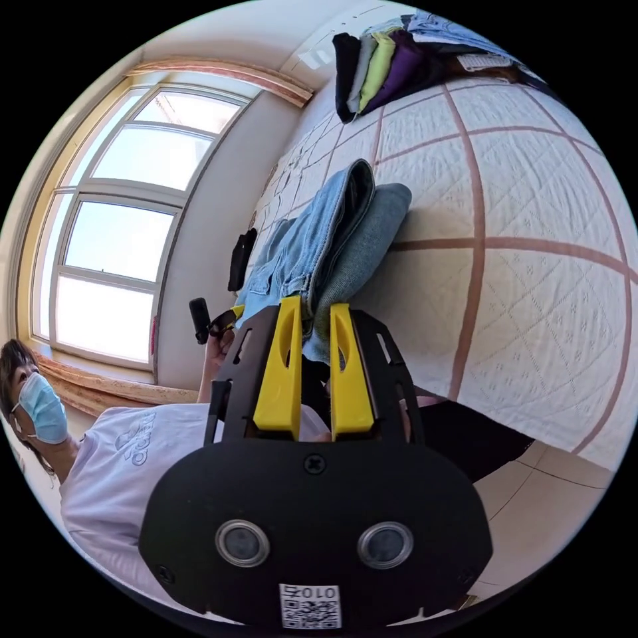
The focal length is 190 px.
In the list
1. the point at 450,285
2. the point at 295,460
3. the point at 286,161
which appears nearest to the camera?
the point at 295,460

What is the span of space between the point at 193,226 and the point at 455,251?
131.8 centimetres

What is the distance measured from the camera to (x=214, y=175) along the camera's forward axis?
2.822 ft

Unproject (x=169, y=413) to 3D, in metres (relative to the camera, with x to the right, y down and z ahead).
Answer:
(-0.260, 0.148, 0.240)

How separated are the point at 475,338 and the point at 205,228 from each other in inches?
52.40

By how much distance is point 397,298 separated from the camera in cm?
18.7

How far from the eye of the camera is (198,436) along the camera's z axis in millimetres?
214

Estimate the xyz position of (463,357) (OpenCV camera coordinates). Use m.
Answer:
(0.124, 0.026, 0.131)

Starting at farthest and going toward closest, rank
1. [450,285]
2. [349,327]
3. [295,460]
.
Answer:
[450,285], [349,327], [295,460]

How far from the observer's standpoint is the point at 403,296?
181mm

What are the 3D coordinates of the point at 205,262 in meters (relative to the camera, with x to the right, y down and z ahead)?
(-0.713, -0.408, 0.997)

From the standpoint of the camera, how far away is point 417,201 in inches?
6.53

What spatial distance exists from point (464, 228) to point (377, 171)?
18.2 cm

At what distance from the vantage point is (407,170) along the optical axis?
0.177m

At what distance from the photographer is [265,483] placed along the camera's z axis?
0.040 m

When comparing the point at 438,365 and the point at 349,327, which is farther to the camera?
the point at 438,365

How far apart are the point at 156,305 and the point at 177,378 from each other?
0.516 metres

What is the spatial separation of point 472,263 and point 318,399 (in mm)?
411

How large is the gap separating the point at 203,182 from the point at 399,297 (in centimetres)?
140.1

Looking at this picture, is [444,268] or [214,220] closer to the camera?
[444,268]

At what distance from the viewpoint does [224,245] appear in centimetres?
102.0

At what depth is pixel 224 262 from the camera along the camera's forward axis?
3.427ft

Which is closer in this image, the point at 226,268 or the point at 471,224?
the point at 471,224
